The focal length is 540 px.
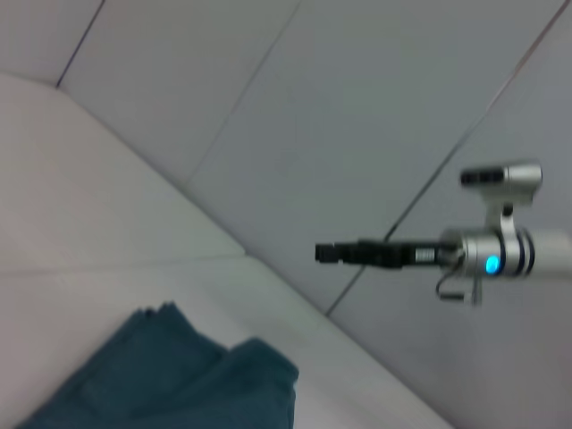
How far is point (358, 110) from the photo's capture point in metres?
0.91

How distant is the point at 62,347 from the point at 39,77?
81.9 centimetres

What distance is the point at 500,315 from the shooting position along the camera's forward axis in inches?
31.98

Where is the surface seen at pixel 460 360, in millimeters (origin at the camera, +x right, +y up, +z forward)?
(276, -220, 839)

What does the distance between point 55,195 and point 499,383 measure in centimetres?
68.6

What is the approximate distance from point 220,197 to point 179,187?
0.10 m

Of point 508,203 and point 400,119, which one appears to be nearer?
point 508,203

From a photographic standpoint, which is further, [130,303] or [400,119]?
[400,119]

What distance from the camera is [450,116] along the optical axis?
33.15 inches

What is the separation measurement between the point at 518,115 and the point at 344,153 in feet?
0.88

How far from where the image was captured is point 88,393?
1.459 feet

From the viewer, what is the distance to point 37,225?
2.065 feet

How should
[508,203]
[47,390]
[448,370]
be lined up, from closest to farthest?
1. [47,390]
2. [508,203]
3. [448,370]

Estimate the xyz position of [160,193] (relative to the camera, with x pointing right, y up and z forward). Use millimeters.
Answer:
(-216, 43, 985)

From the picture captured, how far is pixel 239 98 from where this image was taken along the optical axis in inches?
39.61

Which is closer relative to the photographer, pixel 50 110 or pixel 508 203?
pixel 508 203

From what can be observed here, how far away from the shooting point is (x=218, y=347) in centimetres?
61.7

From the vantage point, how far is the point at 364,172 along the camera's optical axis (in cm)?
90.3

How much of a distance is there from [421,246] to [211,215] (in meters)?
0.54

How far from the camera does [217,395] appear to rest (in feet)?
1.79

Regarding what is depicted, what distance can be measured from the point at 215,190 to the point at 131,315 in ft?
1.59

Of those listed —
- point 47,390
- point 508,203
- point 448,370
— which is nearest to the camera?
point 47,390

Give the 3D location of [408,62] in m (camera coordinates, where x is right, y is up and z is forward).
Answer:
(0.204, 0.246, 0.868)
